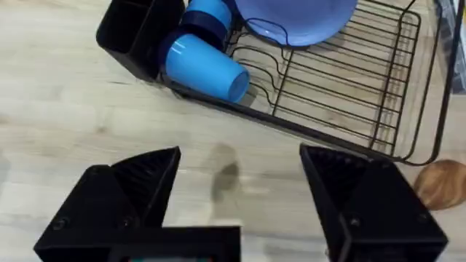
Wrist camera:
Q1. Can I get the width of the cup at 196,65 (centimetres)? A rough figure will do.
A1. A grasp on the cup at 196,65 requires a jaw opening of about 6cm.

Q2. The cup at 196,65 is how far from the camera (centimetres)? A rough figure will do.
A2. From the viewpoint of this photo, the cup at 196,65 is 36cm away.

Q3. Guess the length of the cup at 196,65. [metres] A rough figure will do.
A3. End to end, the cup at 196,65 spans about 0.13m.

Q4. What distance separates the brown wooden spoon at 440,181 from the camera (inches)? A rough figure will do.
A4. The distance between the lens and the brown wooden spoon at 440,181 is 16in.

